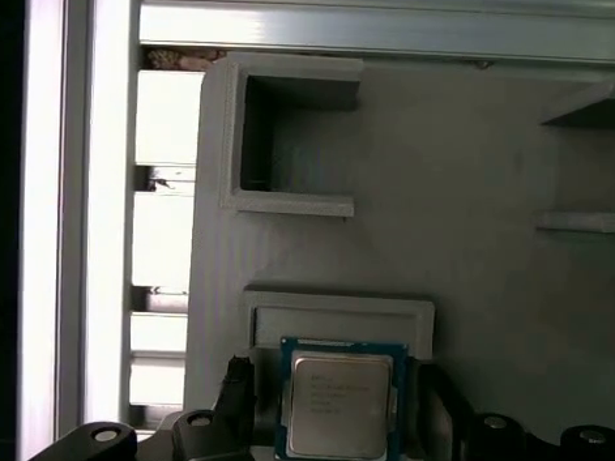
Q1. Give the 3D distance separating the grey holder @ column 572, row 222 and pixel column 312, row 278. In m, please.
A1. approx. 0.077 m

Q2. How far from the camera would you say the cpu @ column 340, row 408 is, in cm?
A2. approx. 15.3 cm

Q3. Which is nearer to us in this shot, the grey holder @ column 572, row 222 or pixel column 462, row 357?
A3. the grey holder @ column 572, row 222

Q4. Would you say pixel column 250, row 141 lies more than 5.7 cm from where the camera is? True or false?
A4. true

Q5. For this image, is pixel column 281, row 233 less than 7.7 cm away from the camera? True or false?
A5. false

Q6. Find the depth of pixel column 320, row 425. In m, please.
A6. approx. 0.154 m

